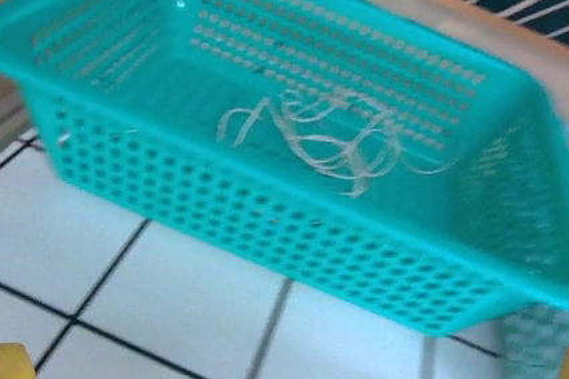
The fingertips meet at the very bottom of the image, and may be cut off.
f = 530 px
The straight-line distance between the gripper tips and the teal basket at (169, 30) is 424 millimetres.
